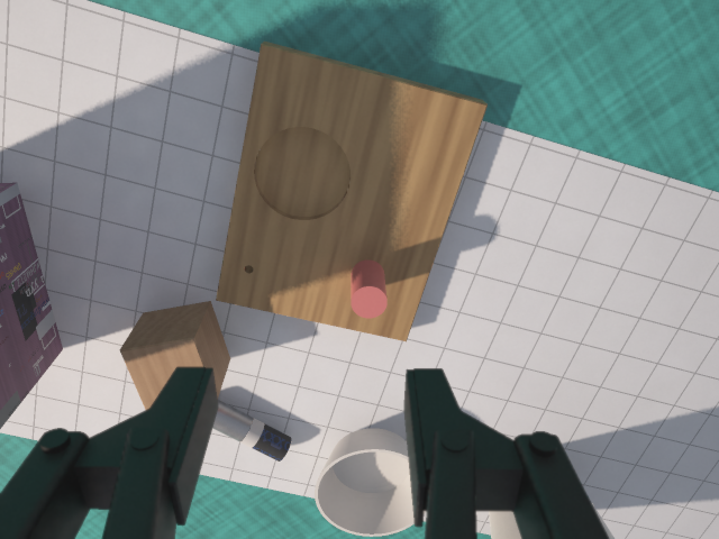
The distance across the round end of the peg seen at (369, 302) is 1.5 cm.
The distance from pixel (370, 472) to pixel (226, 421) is 8.9 cm.
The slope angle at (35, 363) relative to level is 90 degrees.
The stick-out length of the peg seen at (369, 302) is 2.6 cm.
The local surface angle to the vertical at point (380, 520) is 17 degrees.
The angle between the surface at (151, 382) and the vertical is 90 degrees.
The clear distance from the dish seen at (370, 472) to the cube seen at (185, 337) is 7.1 cm.
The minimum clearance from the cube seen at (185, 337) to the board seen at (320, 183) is 0.8 cm.
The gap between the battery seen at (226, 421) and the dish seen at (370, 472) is 2.1 cm.
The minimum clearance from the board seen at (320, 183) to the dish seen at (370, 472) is 5.8 cm.
